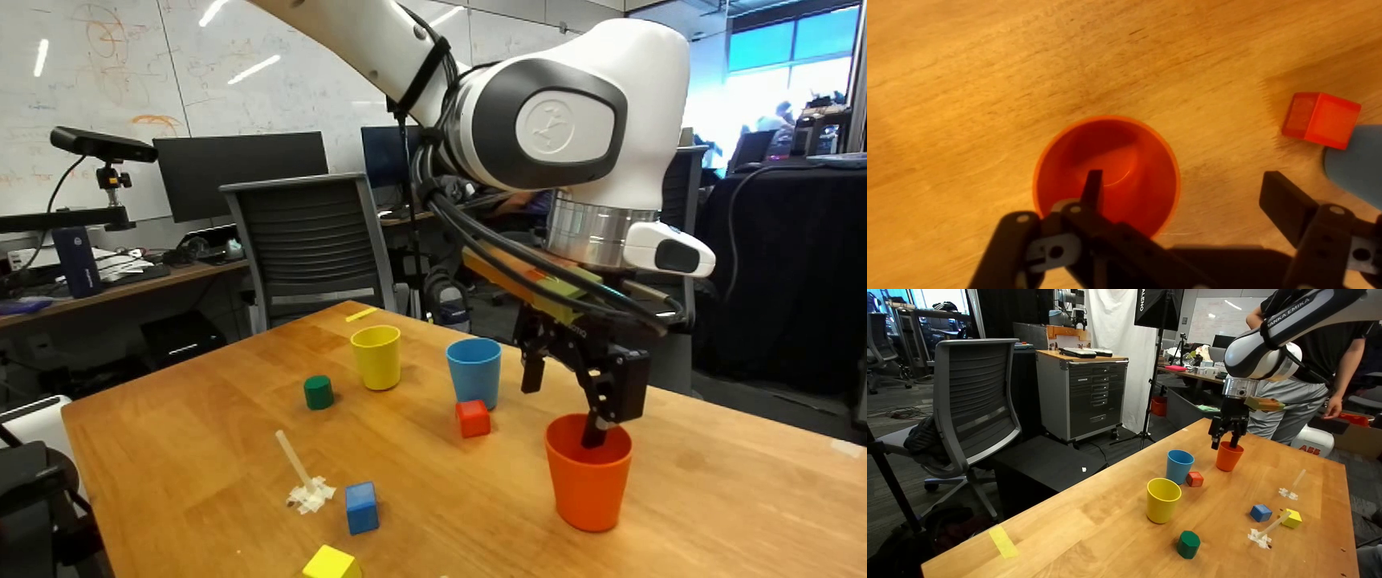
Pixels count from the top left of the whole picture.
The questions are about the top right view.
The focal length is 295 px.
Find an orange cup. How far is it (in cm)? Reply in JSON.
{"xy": [1144, 189], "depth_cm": 21.1}
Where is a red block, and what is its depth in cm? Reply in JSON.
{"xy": [1325, 121], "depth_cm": 22.2}
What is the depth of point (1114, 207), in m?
0.220
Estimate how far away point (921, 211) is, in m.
0.234
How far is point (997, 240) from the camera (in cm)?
9.6
